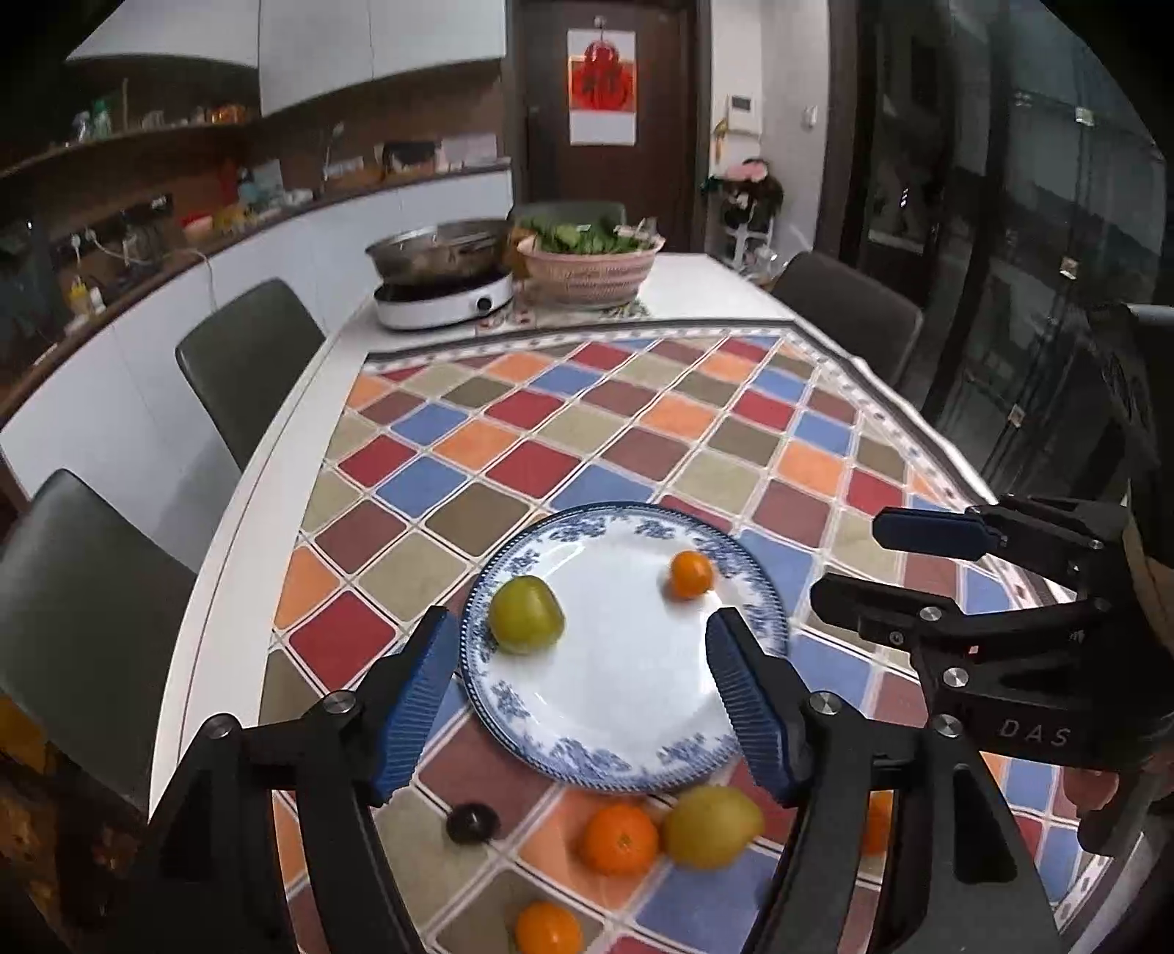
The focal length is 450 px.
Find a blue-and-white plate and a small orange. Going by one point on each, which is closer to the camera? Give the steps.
Blue-and-white plate: pixel (608, 514), depth ≈ 35.3 cm
Small orange: pixel (690, 574), depth ≈ 29.6 cm
Compare the depths: 29.6 < 35.3
Closer: small orange
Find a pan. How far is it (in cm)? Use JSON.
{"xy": [440, 256], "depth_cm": 59.1}
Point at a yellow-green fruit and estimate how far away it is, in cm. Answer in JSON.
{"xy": [709, 826], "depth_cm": 16.4}
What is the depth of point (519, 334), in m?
0.644
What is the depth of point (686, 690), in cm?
25.7
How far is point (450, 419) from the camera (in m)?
0.481
